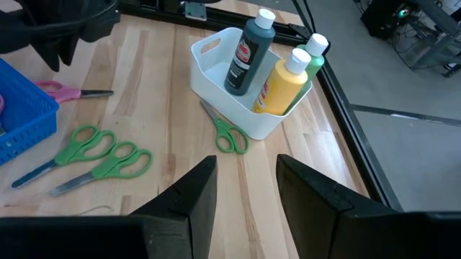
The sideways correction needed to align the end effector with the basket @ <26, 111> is 27.7 centimeters to the left.
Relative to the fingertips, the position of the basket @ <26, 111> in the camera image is higher.
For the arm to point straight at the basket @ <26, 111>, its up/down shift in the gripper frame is 3.0 centimeters down.
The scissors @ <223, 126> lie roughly 29.9 centimeters from the fingertips.
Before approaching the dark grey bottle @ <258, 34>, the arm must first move 3.4 centimeters to the right and 6.6 centimeters up.
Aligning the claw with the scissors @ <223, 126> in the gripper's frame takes 1.9 centimeters to the left and 8.1 centimeters down.
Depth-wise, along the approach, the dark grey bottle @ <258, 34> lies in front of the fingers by 28.9 centimeters.
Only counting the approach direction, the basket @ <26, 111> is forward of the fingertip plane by 19.9 centimeters.
